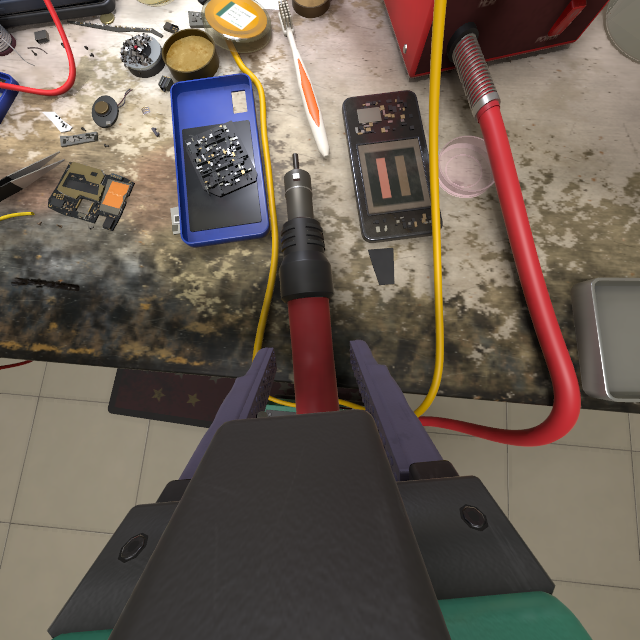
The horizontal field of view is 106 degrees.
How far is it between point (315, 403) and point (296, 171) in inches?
6.50

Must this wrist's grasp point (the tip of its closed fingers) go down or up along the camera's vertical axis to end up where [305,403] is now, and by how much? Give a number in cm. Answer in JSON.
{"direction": "down", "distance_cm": 3.1}

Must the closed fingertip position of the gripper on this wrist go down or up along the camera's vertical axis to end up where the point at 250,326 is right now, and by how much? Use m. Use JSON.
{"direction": "up", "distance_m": 0.019}

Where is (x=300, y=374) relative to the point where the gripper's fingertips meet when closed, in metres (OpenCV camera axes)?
(-0.008, 0.013, -0.005)

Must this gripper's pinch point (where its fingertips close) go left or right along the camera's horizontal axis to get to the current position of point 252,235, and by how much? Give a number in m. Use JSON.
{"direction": "left", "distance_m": 0.051}

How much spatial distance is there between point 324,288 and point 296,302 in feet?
0.071

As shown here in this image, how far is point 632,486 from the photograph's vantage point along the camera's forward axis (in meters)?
0.868

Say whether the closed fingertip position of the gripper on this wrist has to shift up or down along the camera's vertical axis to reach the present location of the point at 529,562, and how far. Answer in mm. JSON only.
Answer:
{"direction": "down", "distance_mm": 16}

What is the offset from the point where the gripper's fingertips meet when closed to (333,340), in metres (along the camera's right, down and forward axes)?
(0.016, -0.008, 0.026)

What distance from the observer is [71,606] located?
4.0cm

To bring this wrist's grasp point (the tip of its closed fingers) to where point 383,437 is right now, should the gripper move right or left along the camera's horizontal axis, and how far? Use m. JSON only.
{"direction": "right", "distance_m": 0.027}

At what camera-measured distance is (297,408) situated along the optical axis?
0.165 m

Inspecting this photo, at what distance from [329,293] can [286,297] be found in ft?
0.099

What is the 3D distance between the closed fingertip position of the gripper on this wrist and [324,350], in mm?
10

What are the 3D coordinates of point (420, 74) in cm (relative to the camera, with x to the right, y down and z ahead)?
(9.1, -22.2, 21.6)

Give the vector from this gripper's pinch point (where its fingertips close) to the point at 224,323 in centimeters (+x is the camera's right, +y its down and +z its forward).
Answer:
(-7.3, -2.1, 2.9)

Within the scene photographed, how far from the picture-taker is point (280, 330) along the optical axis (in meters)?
0.195

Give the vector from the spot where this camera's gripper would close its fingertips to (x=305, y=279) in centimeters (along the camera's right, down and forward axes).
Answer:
(-0.5, -5.1, -0.8)

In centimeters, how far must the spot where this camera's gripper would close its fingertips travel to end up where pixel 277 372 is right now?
4.1

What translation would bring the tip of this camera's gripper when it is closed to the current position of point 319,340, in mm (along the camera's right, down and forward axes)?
(5, -10, -5)
